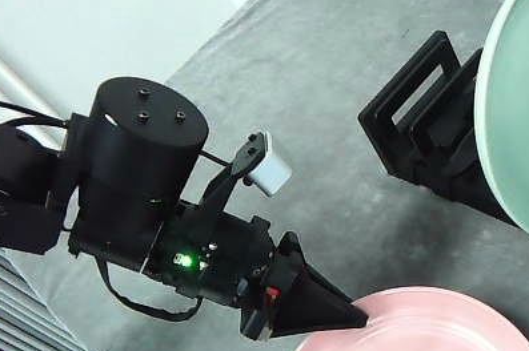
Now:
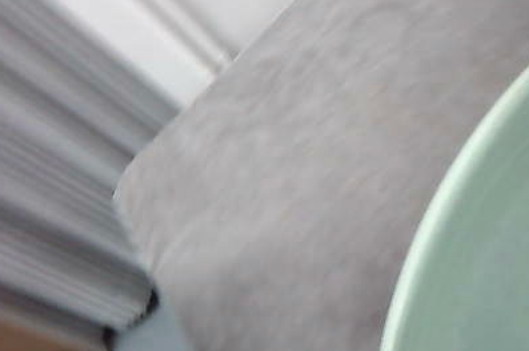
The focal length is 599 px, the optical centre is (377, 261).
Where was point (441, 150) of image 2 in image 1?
[311, 148]
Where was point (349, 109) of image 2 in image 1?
[230, 138]
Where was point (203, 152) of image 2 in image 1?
hidden
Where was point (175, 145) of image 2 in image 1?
hidden
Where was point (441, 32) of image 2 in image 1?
[300, 73]
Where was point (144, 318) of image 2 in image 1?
out of view
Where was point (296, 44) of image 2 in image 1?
hidden
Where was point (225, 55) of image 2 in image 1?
hidden
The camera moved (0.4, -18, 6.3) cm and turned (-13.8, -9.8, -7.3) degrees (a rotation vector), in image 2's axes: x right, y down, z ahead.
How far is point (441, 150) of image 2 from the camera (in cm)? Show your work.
Match in image 1: (311, 148)
Lens distortion: small
Corrected for the turn = (311, 148) rotated by (13.8, 9.8, 7.3) degrees = (439, -13)
Shift in y = -13 - 150 = -163 px
Pixels from centre = -13 - 261 = -274 px
Depth = (focal length * move down - pixels from centre * move ahead) / shift = (599 * (-18) - (-274) * 6.3) / (-163) = (-10782 - (-1726.2)) / (-163) = -9055.8 / (-163) = 55.6 cm
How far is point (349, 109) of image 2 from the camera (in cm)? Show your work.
Match in image 1: (230, 138)
Lens distortion: small
Corrected for the turn = (230, 138) rotated by (13.8, 9.8, 7.3) degrees = (355, -31)
Shift in y = -31 - 109 = -140 px
Pixels from centre = -31 - 261 = -292 px
Depth = (focal length * move down - pixels from centre * move ahead) / shift = (599 * (-18) - (-292) * 6.3) / (-140) = (-10782 - (-1839.6)) / (-140) = -8942.4 / (-140) = 63.9 cm
